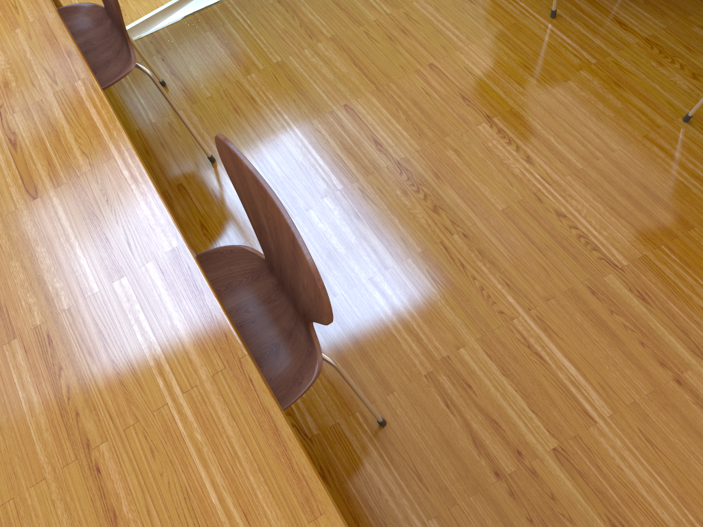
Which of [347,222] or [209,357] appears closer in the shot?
[209,357]

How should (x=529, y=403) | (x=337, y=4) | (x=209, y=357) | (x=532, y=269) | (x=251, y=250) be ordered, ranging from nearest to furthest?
(x=209, y=357) < (x=251, y=250) < (x=529, y=403) < (x=532, y=269) < (x=337, y=4)

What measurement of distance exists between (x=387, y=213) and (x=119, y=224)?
0.83 m

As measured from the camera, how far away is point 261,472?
2.71 feet

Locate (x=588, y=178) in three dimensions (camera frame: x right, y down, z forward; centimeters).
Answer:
(65, -23, 169)

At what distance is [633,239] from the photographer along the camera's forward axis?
158cm

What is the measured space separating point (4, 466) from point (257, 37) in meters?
1.67

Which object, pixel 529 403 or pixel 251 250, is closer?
pixel 251 250

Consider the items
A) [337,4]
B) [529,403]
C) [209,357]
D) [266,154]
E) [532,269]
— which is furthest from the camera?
[337,4]

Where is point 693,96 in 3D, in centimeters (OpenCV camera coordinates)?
(99, -49, 177)

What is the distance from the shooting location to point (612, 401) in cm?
139

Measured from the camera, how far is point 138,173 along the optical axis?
1110 millimetres

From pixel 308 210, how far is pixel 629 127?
0.95 m

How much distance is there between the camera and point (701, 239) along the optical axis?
1.56m

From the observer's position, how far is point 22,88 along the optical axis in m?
1.26

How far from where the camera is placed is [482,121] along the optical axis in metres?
1.83

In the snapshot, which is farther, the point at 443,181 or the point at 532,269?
the point at 443,181

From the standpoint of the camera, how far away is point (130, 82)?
211 cm

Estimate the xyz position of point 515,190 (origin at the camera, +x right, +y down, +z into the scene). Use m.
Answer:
(0.46, -0.20, 1.70)

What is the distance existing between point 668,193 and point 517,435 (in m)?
0.79

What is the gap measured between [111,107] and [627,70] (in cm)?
149

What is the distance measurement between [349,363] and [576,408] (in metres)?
0.54

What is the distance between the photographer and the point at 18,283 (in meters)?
1.03
